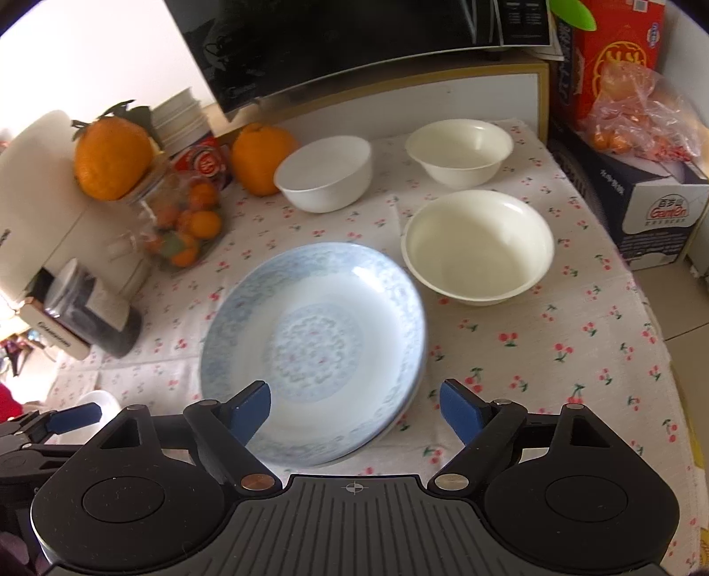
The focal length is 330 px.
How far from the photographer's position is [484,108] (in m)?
0.398

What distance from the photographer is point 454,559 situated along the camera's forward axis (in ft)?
0.120

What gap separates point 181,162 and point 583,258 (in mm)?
475

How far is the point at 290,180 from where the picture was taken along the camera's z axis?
361 mm

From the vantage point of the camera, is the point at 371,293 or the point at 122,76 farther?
the point at 122,76

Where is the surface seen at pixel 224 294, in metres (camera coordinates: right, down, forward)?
(-0.138, -0.012, 0.330)

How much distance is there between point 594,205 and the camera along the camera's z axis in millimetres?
492

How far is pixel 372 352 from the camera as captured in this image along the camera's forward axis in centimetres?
23.8

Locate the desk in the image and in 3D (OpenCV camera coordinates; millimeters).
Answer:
(554, 355), at (143, 35, 206)

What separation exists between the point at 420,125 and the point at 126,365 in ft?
1.667

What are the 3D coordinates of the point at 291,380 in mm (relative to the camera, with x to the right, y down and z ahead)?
(-49, 57, 247)

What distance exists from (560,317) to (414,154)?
220 millimetres

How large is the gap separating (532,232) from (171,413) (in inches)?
13.83

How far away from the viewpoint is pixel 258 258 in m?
0.348

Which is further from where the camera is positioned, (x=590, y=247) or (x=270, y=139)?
(x=270, y=139)

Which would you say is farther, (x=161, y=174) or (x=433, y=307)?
(x=161, y=174)

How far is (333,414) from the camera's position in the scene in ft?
0.721

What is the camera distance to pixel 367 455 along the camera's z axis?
207 millimetres
